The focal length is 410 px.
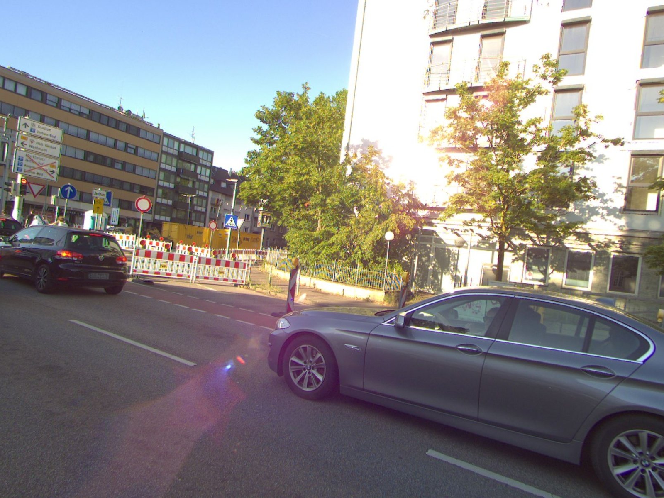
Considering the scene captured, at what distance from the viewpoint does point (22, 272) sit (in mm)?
9436

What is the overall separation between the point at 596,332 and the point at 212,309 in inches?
335

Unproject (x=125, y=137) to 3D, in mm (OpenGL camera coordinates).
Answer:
(-31603, 16310, -63206)

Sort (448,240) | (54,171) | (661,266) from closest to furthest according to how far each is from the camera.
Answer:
(661,266) < (448,240) < (54,171)

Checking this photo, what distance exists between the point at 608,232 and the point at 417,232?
7934mm

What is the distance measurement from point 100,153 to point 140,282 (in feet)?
184

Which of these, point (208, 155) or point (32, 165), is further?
point (208, 155)

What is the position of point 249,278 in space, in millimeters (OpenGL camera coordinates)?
(-3759, -1304, -18603)

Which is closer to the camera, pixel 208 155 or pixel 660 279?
pixel 660 279

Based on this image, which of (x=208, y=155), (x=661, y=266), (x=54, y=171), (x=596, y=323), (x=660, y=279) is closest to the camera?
(x=596, y=323)

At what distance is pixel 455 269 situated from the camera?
766 inches

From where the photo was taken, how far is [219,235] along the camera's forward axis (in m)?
50.7

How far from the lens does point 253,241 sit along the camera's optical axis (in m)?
53.8

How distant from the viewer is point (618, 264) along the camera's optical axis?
54.1 feet

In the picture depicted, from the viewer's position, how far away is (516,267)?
1816 cm

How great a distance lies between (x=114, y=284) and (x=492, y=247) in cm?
1548

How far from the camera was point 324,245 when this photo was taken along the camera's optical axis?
18049 mm

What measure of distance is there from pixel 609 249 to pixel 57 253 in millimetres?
18843

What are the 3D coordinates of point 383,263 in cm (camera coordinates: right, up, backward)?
(220, -59, -1757)

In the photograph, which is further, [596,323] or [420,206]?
[420,206]

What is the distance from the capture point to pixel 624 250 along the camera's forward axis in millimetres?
16323

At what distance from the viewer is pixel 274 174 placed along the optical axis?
19.2m

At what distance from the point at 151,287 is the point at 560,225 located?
1625 cm
